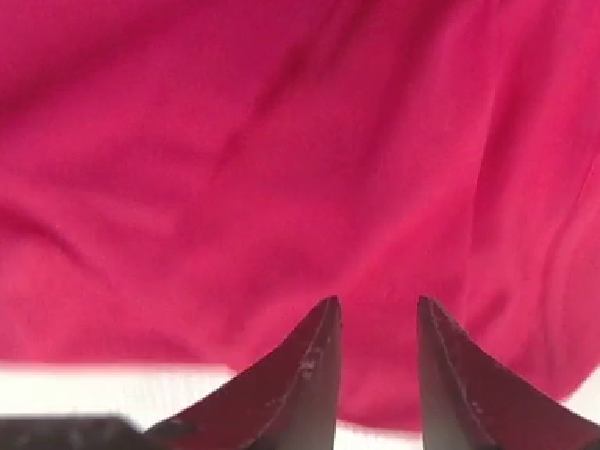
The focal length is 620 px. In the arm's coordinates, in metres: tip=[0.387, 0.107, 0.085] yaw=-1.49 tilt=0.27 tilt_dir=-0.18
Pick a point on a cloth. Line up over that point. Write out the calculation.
Cloth: pixel (199, 97)
Spot straight below the gripper: (366, 175)
Offset right in the picture ≈ -0.050 m
Offset up in the picture ≈ 0.028 m
Picture right, in the arm's axes = (cos(yaw), sin(yaw)) = (cos(-1.49), sin(-1.49)) = (0.081, -0.997)
Picture up, in the arm's axes = (-sin(yaw), cos(yaw)) = (0.997, 0.081)
Move = offset right × picture right + offset up × picture up = -0.050 × (0.081, -0.997) + 0.028 × (0.997, 0.081) = (0.024, 0.052) m
Target = tip + move = (0.387, 0.107) + (0.024, 0.052) = (0.411, 0.159) m
Length of the move = √(0.024² + 0.052²) = 0.057 m
Lined up already (within 0.02 m)? 0.057 ≥ 0.02, so no
